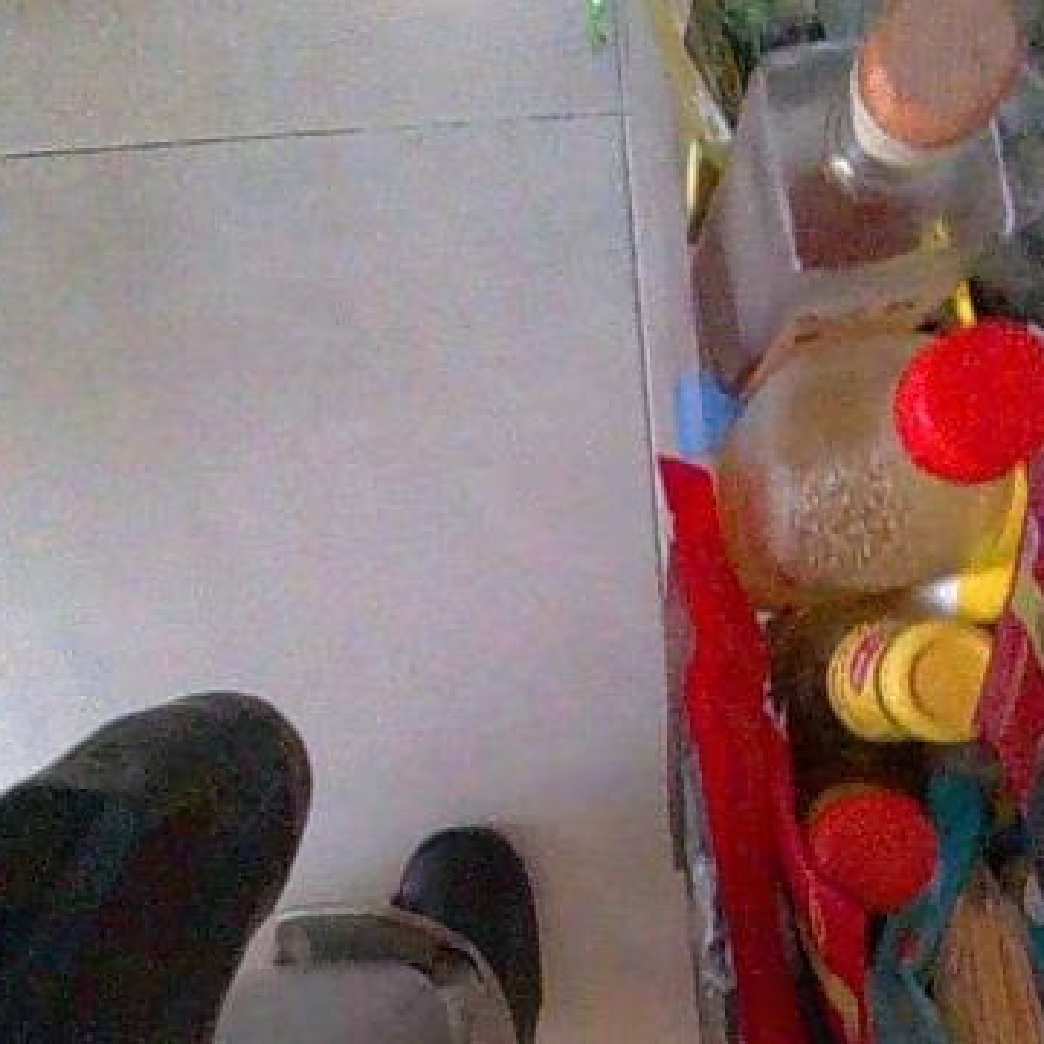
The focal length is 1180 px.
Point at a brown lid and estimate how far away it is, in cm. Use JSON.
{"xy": [941, 59], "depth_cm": 28.4}
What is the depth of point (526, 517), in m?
0.640
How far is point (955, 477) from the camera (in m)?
0.281
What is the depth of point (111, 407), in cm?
63.2
